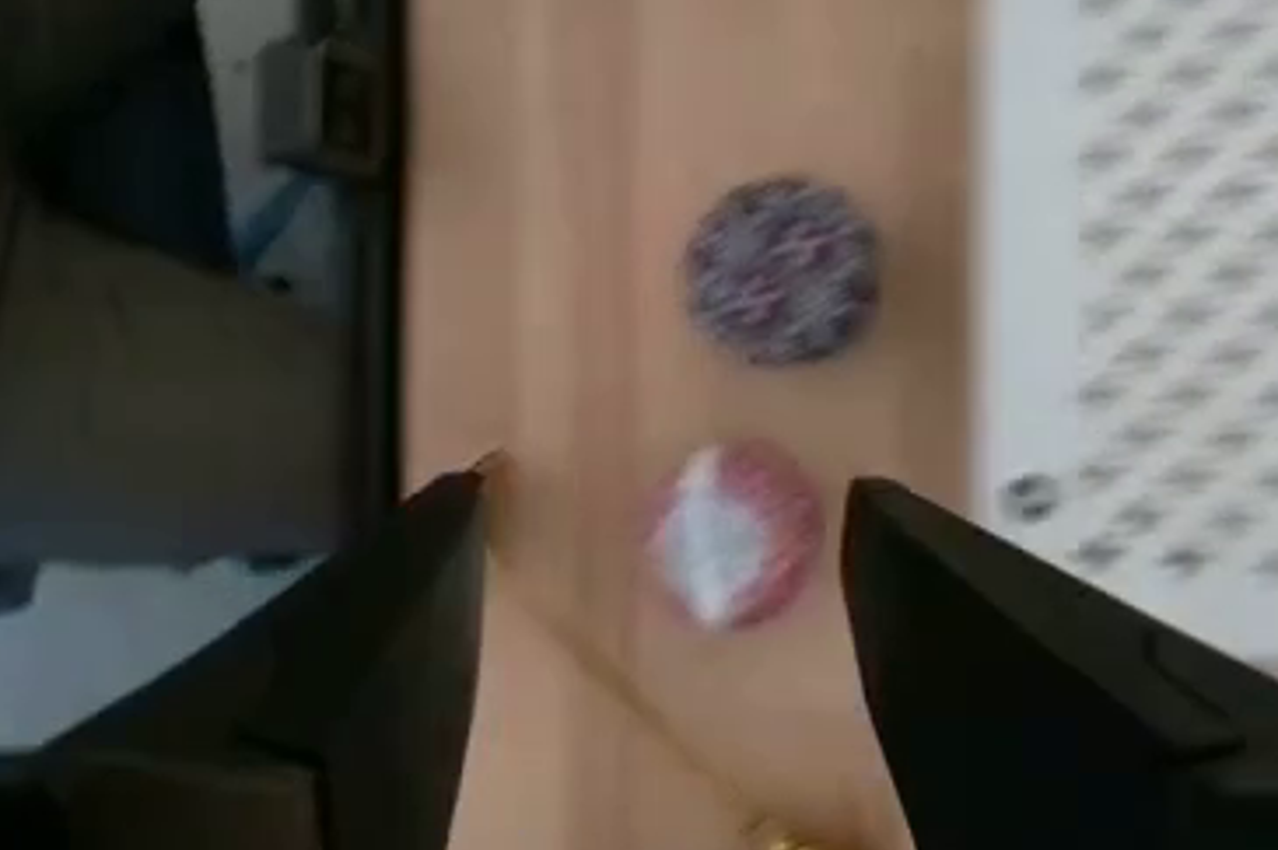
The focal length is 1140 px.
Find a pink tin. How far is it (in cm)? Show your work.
Location: (730, 526)
Endpoints: (698, 624), (770, 457)
Size in pixels = √((770 − 698)² + (624 − 457)²) = 182 px
Real size ≈ 5.8 cm
Depth = focal length × real size / size in pixels = 1140 × 5.8 / 182 = 36.3 cm
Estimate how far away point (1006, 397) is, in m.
0.227
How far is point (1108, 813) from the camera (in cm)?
6.4
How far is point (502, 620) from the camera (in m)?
0.430
